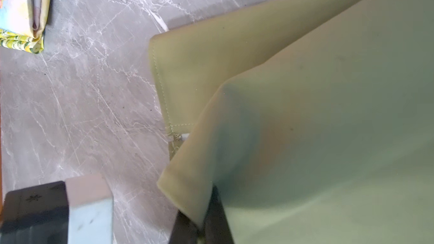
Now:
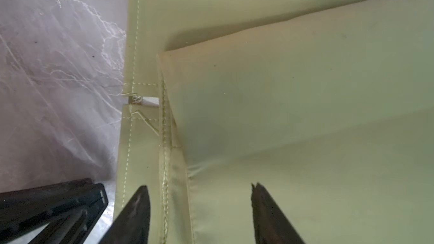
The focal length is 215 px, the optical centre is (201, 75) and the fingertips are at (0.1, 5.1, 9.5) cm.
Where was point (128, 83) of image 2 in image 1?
[168, 126]
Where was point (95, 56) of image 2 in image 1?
[151, 109]
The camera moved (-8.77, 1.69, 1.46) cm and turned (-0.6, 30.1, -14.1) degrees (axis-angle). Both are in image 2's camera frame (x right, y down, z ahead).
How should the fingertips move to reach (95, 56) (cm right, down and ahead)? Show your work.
Match in image 1: (151, 109)
Lens distortion: small
Without the rotation = (151, 109) rotated by (0.6, -30.1, 14.1) degrees = (-10, 83)
Parallax in x = -10 - 95 = -105 px
Pixels from centre = -10 - 201 = -211 px
Depth = (focal length · move right - pixels from centre · move ahead) / parallax = (215 · (-8.77) - (-211) · 1.46) / (-105) = (-1885.55 - (-308.06)) / (-105) = -1577.49 / (-105) = 15.0 cm
Right of the camera = (x - centre x) · depth / focal length = (95 - 201) · 15.0 / 215 = -7.4 cm
Down from the camera = (y - centre y) · depth / focal length = (56 - 75) · 15.0 / 215 = -1.3 cm
Offset = (right, down, depth) - fingertips = (-7.4, -1.3, 15.0) - (0.1, 5.1, 9.5) = (-7.5, -6.4, 5.5) cm
Between the fingers? no
